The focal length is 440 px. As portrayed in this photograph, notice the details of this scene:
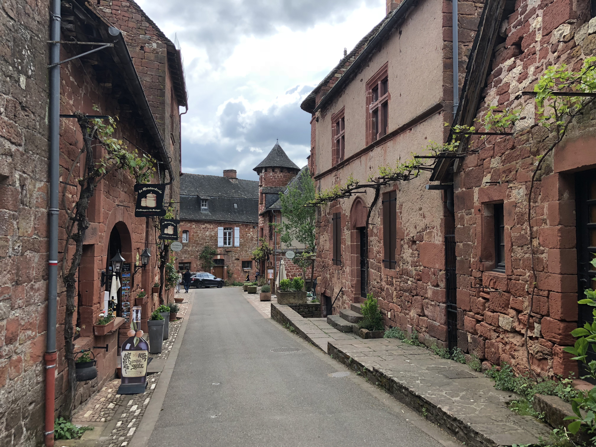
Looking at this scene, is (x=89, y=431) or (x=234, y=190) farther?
(x=234, y=190)

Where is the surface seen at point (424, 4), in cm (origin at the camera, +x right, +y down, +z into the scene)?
(235, -409, 829)

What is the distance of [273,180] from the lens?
116ft

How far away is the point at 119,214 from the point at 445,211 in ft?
18.2

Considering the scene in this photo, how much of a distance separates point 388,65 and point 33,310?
849 centimetres

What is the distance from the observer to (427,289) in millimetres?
8188

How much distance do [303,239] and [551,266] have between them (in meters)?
24.1

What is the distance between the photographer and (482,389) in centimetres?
551

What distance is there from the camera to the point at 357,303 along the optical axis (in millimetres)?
11938

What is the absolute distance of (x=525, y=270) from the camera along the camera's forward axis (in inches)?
212

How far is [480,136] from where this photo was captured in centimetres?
638

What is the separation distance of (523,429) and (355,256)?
8151mm

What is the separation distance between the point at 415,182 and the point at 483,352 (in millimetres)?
3545

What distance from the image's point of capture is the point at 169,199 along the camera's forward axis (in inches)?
601

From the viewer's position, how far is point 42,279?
4.52 meters

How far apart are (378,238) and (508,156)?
16.9 ft

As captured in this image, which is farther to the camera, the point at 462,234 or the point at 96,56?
the point at 462,234

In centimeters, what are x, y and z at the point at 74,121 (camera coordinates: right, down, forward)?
(-270, -124, 538)

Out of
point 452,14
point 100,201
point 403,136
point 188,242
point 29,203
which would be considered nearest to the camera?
point 29,203

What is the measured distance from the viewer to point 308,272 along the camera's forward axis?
3053cm

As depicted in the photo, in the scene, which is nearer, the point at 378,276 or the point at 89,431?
the point at 89,431

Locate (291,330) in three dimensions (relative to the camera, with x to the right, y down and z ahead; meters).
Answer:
(-0.19, 3.09, 12.78)

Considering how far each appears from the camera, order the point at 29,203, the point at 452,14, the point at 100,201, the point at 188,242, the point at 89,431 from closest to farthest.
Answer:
the point at 29,203 < the point at 89,431 < the point at 100,201 < the point at 452,14 < the point at 188,242
